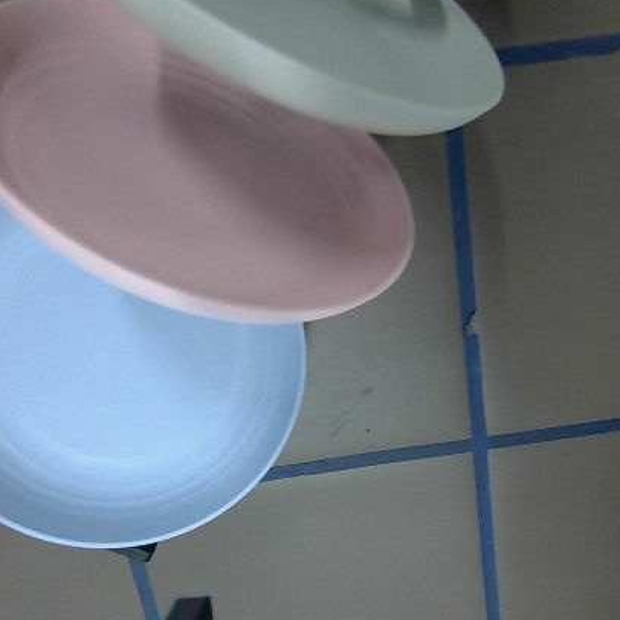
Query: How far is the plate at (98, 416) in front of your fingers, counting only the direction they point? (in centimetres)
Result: 24.1
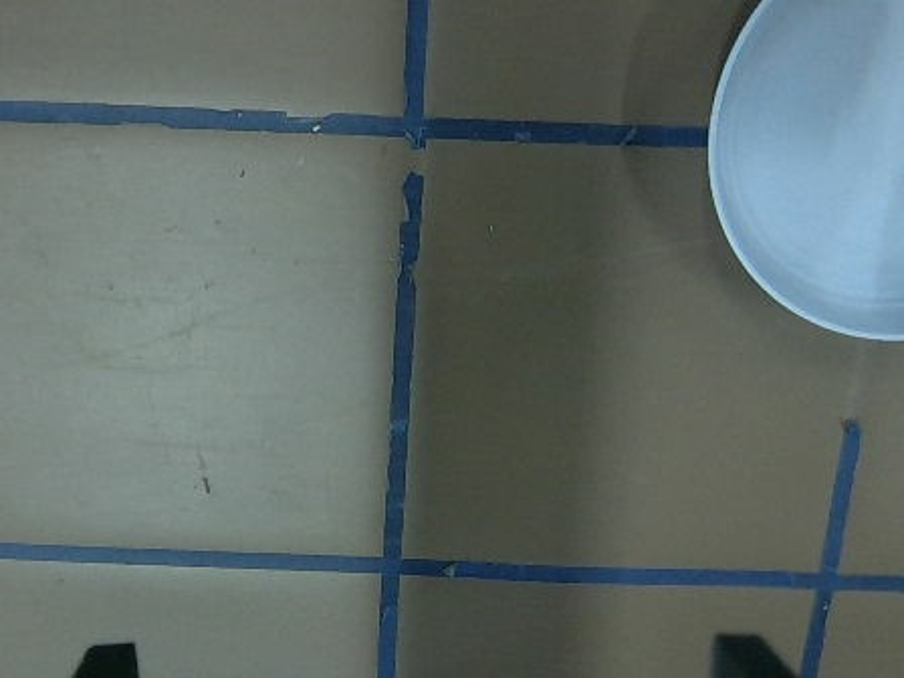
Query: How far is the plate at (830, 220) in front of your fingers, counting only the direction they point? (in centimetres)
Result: 31.2
